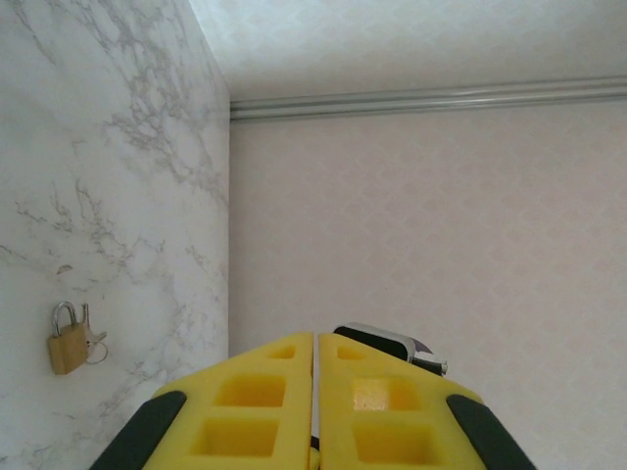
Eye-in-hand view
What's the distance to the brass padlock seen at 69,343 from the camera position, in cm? roughly 23.5 cm
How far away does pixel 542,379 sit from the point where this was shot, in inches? roughly 26.1 in
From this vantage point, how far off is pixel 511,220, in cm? roughly 72.3 cm
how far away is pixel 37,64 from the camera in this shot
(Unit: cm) roughly 23.3 cm
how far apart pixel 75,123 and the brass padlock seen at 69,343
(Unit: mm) roughly 149 mm
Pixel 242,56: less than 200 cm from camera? yes
